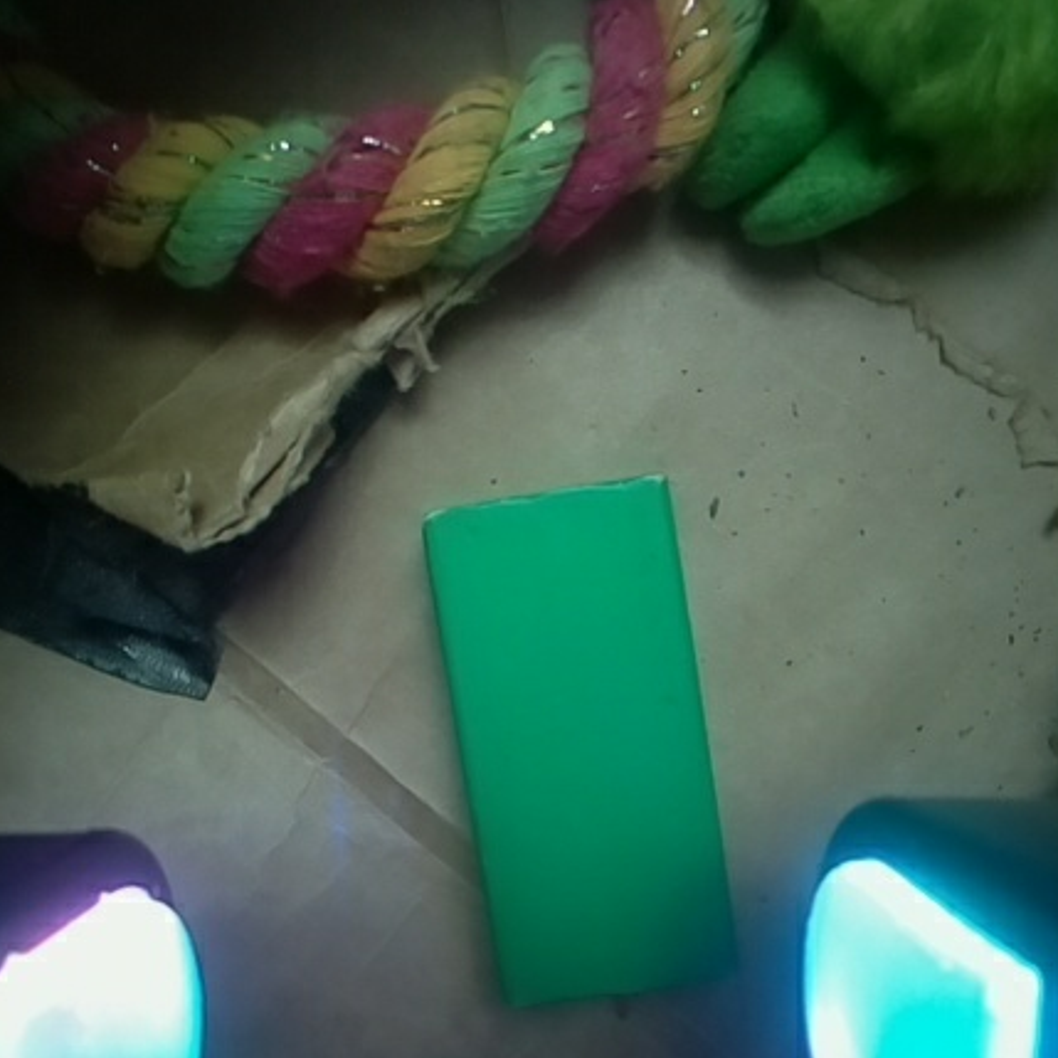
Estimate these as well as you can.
Suppose a toss meant for the green block near (558, 585) hit the fuzzy lime-green plush toy instead. Did it go wide to the right or left of the target, as seen by the camera?
Right

If the aim is to nudge the green block near (558, 585) so it ends up further from the fuzzy lime-green plush toy, should the gripper contact the green block near (558, 585) on its right or left side from the camera's perspective?
Right

If the picture were flipped upside down, would the green block near (558, 585) be above the fuzzy lime-green plush toy?
Yes

